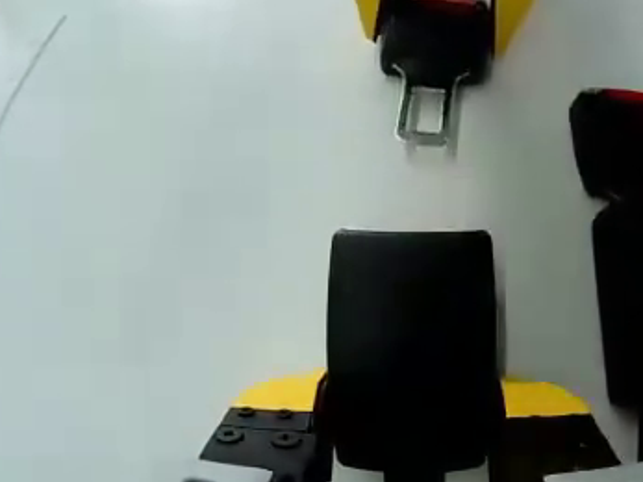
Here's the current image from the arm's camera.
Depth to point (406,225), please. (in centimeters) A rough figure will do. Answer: 14 cm.
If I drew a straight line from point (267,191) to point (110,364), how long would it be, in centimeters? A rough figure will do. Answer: 10 cm.
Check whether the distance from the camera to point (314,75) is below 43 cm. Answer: Yep.
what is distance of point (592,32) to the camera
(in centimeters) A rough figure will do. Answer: 16 cm.
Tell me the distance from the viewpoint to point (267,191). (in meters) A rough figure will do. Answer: 0.16 m.
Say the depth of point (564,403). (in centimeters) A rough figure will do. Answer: 8 cm.
